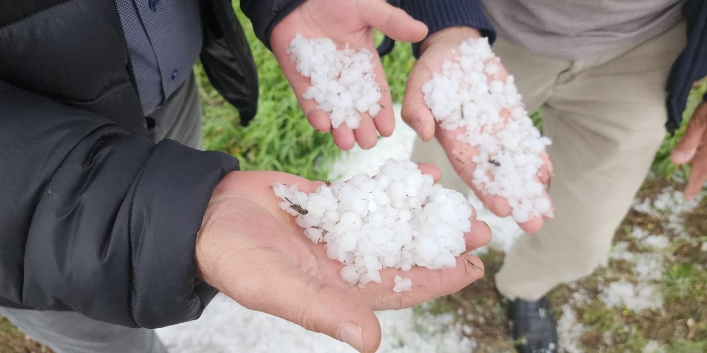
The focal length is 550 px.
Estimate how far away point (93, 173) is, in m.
0.284
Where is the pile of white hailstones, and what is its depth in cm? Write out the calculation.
Pixel: (383, 222)
Edge pixels: (280, 206), (469, 229)
Span in pixels = √((469 - 280)² + (229 - 206)²) = 190 px
Physical span ≈ 12.5 cm
Depth = focal length × physical span / span in pixels = 550 × 12.5 / 190 = 36.2 cm
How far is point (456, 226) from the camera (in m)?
0.362
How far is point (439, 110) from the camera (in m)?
0.437
